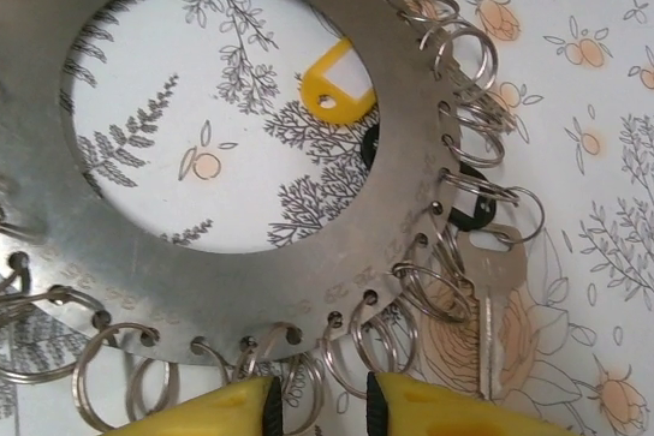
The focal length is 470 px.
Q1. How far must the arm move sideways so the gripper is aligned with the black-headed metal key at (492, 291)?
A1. The lateral offset of the black-headed metal key at (492, 291) from the gripper fingertips is 5.2cm right.

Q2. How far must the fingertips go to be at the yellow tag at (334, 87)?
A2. The yellow tag at (334, 87) lies roughly 9.1cm from the fingertips.

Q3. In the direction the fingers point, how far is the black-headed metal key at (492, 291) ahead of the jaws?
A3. The remaining forward travel before the fingers are even with the black-headed metal key at (492, 291) is 5.0cm.

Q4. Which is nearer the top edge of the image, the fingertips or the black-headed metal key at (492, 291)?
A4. The black-headed metal key at (492, 291) is closer to the top edge than the fingertips.

